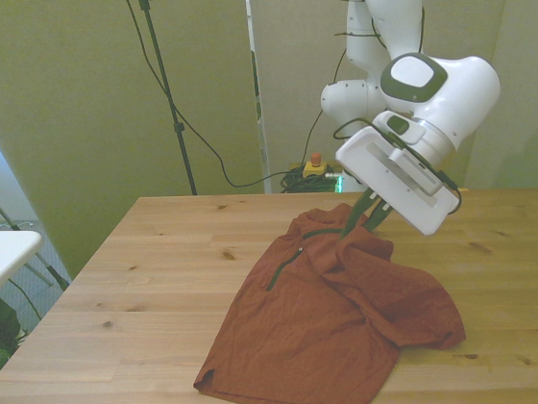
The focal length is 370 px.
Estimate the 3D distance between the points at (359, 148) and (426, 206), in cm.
13.7
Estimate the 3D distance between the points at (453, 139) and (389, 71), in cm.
15.0
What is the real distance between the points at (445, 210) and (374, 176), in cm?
12.5
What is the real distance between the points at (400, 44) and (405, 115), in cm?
19.2
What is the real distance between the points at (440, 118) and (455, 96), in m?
0.037
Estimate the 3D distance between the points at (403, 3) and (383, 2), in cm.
3.4
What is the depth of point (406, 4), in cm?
67.2
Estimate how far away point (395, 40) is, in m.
0.721
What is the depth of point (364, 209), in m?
0.587
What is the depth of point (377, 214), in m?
0.589
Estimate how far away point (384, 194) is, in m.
0.579
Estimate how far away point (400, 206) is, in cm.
58.2
